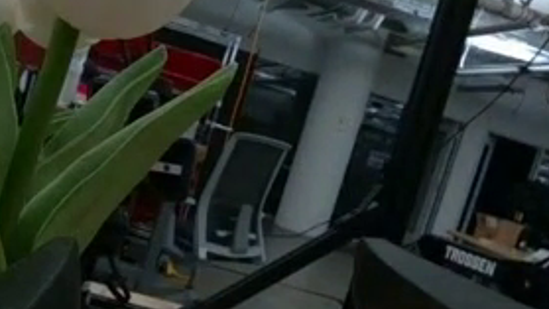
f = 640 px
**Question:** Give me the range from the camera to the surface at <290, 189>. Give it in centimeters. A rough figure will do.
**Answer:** about 536 centimeters

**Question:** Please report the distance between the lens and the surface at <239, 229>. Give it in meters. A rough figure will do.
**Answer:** about 3.43 meters

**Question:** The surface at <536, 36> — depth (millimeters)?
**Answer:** about 5534 millimeters

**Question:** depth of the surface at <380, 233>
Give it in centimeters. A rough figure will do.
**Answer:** about 80 centimeters

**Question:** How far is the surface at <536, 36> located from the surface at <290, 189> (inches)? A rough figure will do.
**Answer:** about 91 inches

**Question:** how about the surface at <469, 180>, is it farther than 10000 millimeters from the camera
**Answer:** no

